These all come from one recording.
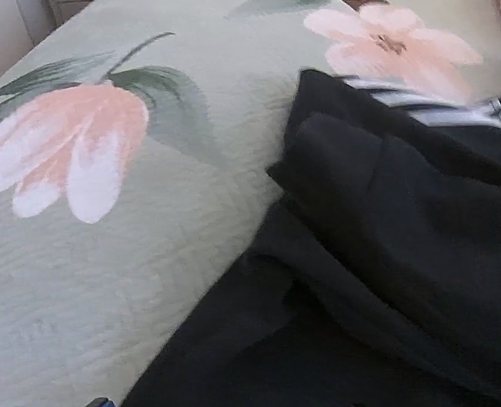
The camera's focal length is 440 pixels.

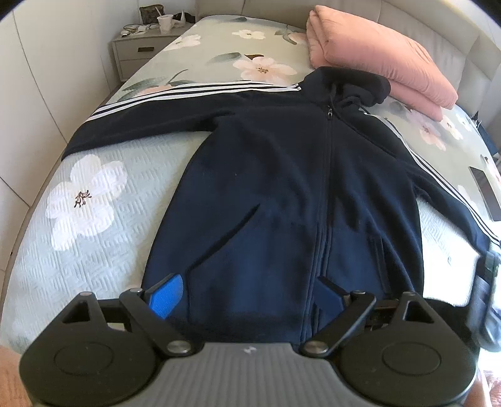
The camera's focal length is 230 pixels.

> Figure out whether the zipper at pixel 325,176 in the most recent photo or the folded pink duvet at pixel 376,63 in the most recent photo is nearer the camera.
The zipper
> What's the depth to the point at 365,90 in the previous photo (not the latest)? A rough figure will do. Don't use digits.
Three hundred sixty-five millimetres
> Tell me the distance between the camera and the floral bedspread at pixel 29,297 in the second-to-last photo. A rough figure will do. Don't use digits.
Two hundred fifty-one millimetres
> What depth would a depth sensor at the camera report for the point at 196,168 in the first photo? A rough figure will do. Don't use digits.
Three hundred nineteen millimetres
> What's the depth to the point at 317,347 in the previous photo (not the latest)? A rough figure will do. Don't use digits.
Two hundred seventeen millimetres
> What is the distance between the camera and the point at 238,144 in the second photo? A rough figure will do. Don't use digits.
Four hundred thirty-nine millimetres
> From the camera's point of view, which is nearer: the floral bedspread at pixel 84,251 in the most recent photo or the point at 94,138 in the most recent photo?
The floral bedspread at pixel 84,251 in the most recent photo
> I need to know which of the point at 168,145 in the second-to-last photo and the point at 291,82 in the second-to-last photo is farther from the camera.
The point at 291,82 in the second-to-last photo
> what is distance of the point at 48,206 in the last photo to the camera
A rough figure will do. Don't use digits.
Three hundred fifty-two millimetres
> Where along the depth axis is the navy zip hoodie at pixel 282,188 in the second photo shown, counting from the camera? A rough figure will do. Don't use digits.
Four hundred twelve millimetres
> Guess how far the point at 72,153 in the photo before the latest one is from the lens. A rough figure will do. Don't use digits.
Three hundred thirty-four millimetres
